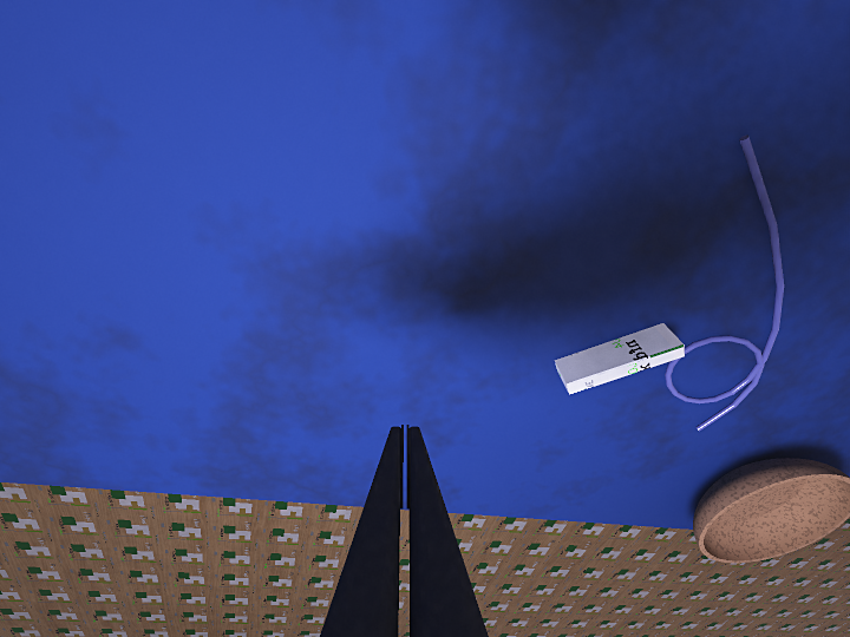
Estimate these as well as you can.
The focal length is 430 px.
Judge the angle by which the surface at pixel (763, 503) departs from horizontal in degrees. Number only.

0

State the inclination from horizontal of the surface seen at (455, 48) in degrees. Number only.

0

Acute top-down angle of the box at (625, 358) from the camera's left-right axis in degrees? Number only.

22

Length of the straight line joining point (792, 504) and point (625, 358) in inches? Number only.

9.2

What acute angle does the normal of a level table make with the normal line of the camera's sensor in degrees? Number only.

34

